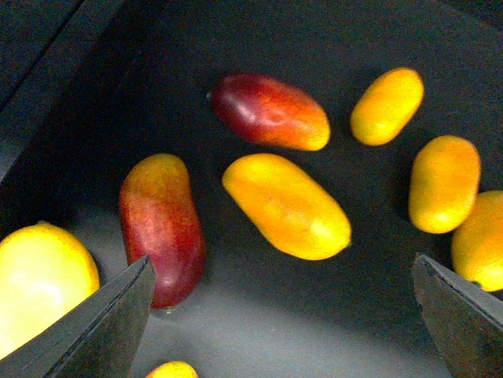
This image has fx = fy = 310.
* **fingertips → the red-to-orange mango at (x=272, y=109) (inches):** 7.8
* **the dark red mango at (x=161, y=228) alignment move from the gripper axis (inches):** left by 2.9; down by 2.5
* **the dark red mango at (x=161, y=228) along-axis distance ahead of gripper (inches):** 4.1
